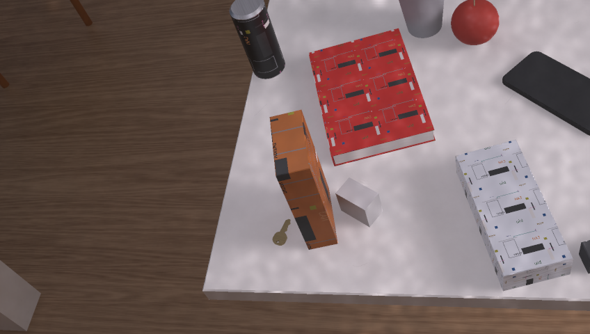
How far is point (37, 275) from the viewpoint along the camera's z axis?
190.1 cm

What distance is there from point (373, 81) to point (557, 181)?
0.958 feet

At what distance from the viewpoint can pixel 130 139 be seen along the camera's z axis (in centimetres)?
213.1

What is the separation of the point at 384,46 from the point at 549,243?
15.93 inches

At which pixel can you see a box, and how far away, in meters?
(513,216), 0.785 meters

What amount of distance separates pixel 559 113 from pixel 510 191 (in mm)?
162

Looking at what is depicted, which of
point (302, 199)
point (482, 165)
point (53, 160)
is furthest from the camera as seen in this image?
point (53, 160)

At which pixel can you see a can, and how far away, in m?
[257,37], 0.994 m

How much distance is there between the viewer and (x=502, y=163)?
831 millimetres

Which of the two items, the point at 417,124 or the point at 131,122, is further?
the point at 131,122

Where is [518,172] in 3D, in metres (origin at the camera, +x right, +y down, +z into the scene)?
(0.272, 0.006, 0.818)

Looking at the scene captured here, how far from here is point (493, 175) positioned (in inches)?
32.42

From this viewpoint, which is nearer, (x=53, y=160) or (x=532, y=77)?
(x=532, y=77)

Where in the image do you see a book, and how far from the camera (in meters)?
(369, 98), 0.963 meters

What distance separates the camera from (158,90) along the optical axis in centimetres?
223.3

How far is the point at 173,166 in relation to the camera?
6.631 feet

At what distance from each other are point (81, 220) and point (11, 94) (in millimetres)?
708

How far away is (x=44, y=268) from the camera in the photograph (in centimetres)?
191.0

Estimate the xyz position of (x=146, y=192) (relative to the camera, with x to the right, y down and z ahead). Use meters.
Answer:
(-0.439, 0.075, 1.987)

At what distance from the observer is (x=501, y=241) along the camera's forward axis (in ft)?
2.528
